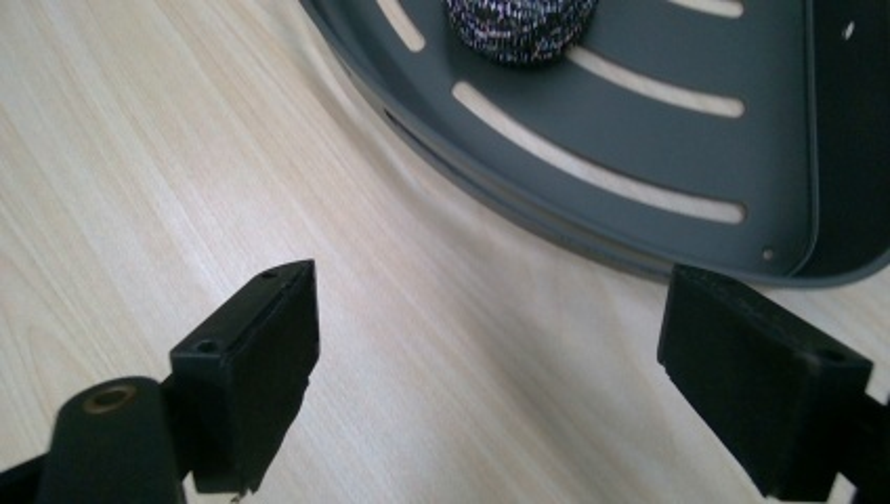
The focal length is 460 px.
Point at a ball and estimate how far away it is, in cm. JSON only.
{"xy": [521, 26], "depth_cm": 15.6}
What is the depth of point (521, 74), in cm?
18.0
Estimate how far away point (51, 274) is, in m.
0.189
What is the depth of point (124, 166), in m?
0.193
